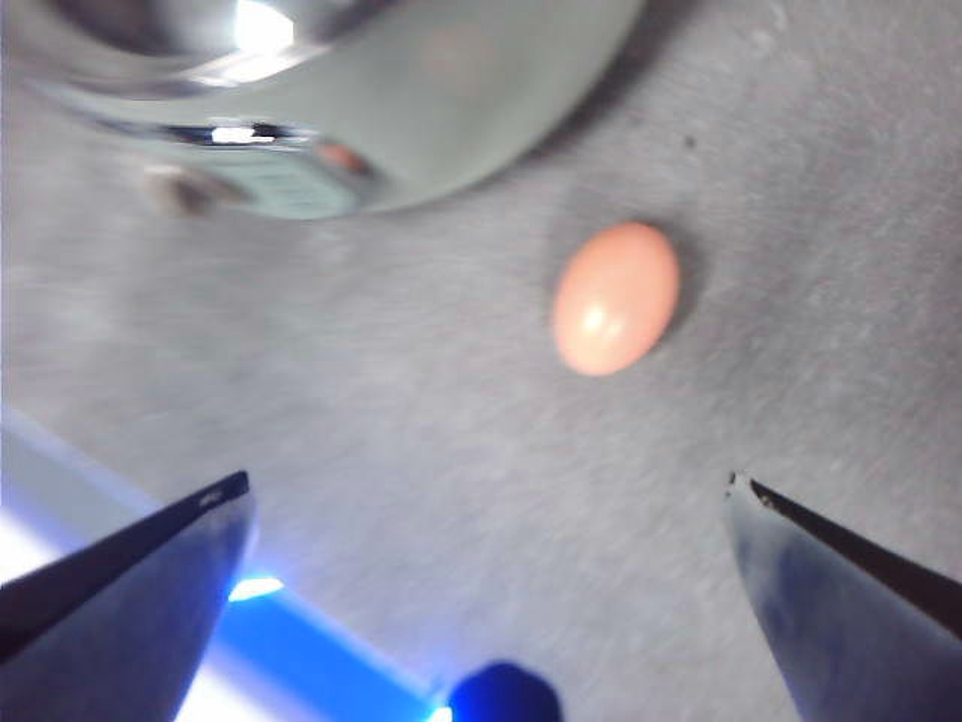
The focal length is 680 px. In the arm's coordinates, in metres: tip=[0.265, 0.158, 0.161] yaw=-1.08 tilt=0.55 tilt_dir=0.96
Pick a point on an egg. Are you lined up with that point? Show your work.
Egg: pixel (617, 300)
Spot straight below the gripper: (588, 463)
Offset right in the picture ≈ 0.016 m
Offset up in the picture ≈ 0.061 m
Picture right, in the arm's axes = (cos(yaw), sin(yaw)) = (cos(-1.08), sin(-1.08)) = (0.471, -0.882)
Picture up, in the arm's axes = (-sin(yaw), cos(yaw)) = (0.882, 0.471)
Move = offset right × picture right + offset up × picture up = 0.016 × (0.471, -0.882) + 0.061 × (0.882, 0.471) = (0.061, 0.015) m
Target = tip + move = (0.265, 0.158) + (0.061, 0.015) = (0.326, 0.173) m
Distance to move = √(0.061² + 0.015²) = 0.063 m
Lined up (within 0.02 m)? 0.063 ≥ 0.02, so no
